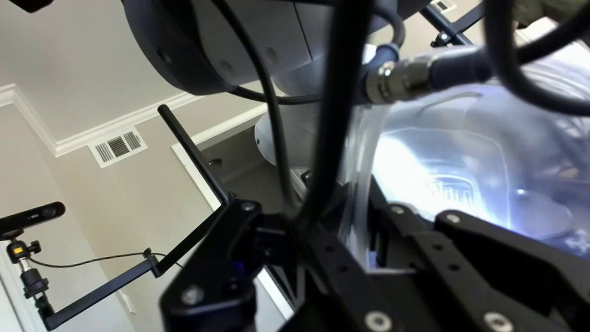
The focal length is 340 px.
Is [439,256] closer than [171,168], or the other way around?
[439,256]

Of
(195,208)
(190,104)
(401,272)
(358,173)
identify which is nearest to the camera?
(401,272)

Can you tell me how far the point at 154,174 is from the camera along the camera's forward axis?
9.261 ft

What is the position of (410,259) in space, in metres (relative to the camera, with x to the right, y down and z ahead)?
(0.034, 0.028, 0.102)

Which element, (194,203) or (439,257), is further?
(194,203)

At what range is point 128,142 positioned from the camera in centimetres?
291.7

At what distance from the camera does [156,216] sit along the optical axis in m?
2.642

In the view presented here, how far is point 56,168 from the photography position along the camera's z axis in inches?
105.19

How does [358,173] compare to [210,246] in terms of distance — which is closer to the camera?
[210,246]

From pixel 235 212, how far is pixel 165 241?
105.20 inches

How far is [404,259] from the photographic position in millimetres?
106

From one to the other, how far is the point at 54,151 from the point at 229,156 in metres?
1.397

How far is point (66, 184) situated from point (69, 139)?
0.429 metres

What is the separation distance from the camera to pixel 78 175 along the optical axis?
268.2 cm

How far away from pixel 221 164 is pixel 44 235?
138.4cm

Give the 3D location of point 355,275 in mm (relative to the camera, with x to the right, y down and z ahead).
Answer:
(14, 27, 85)

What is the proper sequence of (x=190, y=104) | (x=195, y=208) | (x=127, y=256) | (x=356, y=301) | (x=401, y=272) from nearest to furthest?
1. (x=356, y=301)
2. (x=401, y=272)
3. (x=127, y=256)
4. (x=195, y=208)
5. (x=190, y=104)

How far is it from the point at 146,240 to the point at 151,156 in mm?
756

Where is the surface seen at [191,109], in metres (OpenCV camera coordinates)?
(-0.973, -0.533, 3.114)

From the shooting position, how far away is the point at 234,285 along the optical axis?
0.293ft

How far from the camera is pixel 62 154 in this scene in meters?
2.744

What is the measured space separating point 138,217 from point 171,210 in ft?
0.789

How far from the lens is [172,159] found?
2.932 meters
